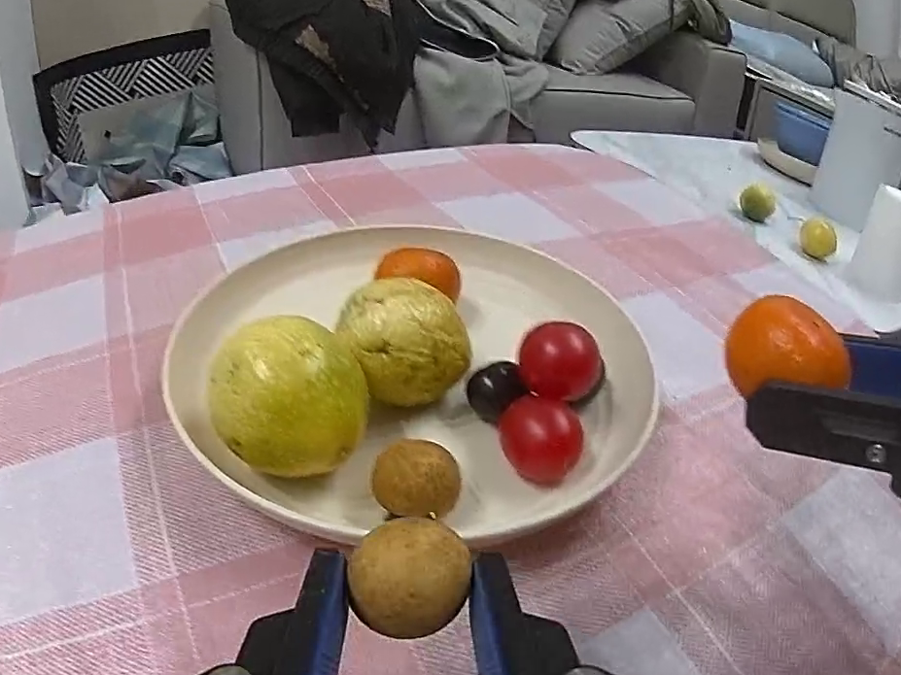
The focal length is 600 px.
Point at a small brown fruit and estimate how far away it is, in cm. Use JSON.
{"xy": [410, 573], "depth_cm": 10.6}
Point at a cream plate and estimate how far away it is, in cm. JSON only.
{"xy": [512, 287], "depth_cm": 29.3}
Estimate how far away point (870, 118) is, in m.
0.60
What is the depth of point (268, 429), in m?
0.18
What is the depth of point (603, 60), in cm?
132.5
